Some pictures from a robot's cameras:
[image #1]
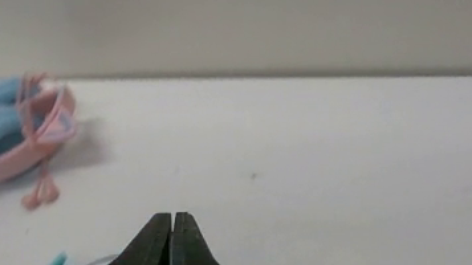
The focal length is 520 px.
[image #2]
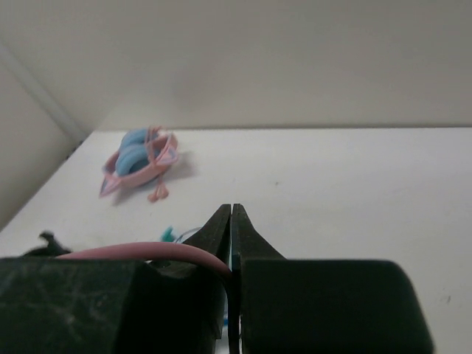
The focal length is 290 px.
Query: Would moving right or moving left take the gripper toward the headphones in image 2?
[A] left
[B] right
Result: A
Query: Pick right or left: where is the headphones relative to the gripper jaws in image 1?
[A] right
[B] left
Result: B
